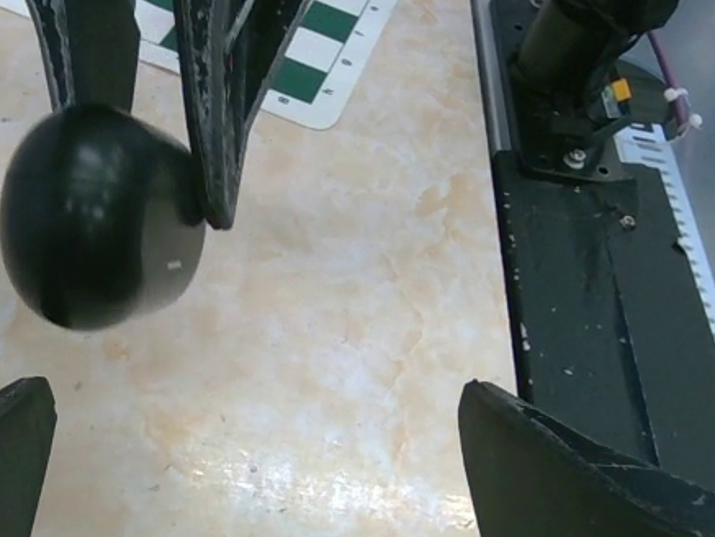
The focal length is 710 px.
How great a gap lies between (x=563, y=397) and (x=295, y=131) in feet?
0.734

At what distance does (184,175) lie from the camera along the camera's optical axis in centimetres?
14.1

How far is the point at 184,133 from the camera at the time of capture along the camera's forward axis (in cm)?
42.9

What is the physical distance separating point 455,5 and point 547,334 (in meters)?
0.300

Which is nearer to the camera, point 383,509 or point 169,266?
point 169,266

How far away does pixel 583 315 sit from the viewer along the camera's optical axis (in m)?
0.422

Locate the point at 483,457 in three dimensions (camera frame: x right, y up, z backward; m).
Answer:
(0.023, -0.036, -0.136)

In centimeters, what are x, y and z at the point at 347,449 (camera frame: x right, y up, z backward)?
(-0.5, -8.7, -33.8)

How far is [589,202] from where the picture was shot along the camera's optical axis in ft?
1.573

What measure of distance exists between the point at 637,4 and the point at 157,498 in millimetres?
379

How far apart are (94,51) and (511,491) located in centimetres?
12.5

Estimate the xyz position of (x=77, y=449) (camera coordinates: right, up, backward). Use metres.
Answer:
(-0.126, -0.081, -0.300)

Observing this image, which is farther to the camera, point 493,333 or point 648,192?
point 648,192

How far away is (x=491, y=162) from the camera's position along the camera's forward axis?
0.490m

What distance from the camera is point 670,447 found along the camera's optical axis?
382 mm

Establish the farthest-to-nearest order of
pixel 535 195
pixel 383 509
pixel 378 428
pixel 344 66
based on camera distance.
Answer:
pixel 344 66, pixel 535 195, pixel 378 428, pixel 383 509

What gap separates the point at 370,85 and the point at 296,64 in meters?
0.053

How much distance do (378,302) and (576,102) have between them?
227 mm

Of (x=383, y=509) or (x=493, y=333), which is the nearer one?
(x=383, y=509)

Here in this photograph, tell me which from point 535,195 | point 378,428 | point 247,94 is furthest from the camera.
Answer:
point 535,195

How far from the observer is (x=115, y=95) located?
16.5 centimetres

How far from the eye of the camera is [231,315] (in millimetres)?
363

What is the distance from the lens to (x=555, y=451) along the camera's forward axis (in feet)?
0.347
